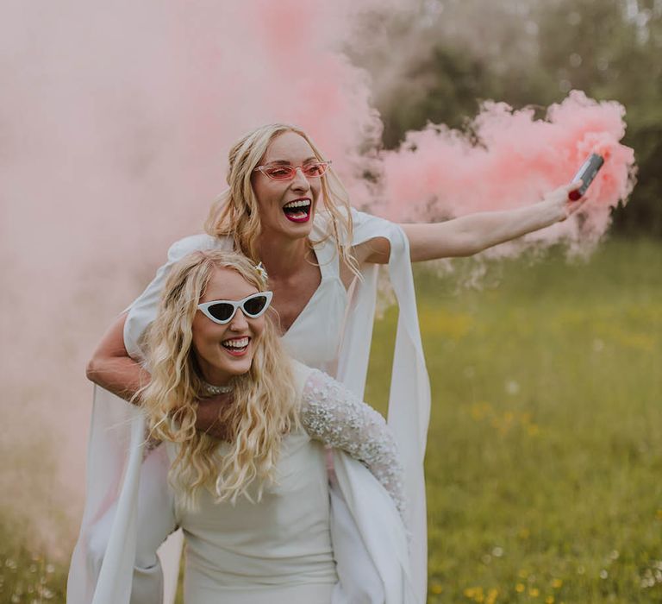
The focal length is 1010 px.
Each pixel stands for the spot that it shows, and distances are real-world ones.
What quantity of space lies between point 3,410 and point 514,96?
29.7ft

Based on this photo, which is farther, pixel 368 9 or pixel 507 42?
pixel 507 42

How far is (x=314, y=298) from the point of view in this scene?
3342 mm

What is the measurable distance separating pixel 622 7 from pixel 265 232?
38.3ft

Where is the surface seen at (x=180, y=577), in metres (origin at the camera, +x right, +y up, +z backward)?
(-0.80, -1.47, -5.41)

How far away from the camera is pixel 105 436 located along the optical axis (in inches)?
133

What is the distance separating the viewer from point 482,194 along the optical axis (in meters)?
4.12

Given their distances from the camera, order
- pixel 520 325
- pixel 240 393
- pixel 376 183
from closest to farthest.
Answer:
pixel 240 393 → pixel 376 183 → pixel 520 325

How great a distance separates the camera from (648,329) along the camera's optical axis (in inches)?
427

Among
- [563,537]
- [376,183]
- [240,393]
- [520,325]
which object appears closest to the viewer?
[240,393]

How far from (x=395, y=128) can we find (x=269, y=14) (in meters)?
2.43

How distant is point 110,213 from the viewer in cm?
458

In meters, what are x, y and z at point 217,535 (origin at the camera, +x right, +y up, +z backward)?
(-0.35, -0.71, -3.10)

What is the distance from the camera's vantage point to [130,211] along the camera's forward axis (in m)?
4.62

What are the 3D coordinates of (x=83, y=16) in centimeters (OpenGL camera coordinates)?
(-106, 122, -434)

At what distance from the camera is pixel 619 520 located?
5.90 meters

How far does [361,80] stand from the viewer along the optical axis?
433 cm

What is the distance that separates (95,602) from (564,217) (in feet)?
6.76

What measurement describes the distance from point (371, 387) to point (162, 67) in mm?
4802

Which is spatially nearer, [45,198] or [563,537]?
[45,198]

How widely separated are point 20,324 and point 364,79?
6.31 feet

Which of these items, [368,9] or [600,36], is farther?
[600,36]

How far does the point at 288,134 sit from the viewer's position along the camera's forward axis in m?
3.24
